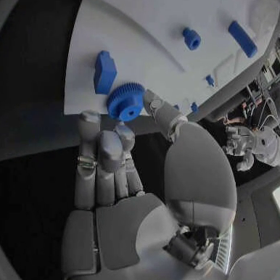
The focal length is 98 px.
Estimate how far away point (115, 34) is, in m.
0.060
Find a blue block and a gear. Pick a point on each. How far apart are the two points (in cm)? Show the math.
Blue block: at (104, 72), depth ≈ 6.1 cm
Gear: at (124, 101), depth ≈ 12.0 cm
Offset in the image plane ≈ 0.2 cm
Depth offset = 12.0 − 6.1 = 5.9 cm
Distance = √(offset in the image plane² + depth offset²) = √(0.2² + 5.9²) = 5.9 cm
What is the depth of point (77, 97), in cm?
9.5
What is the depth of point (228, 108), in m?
1.045
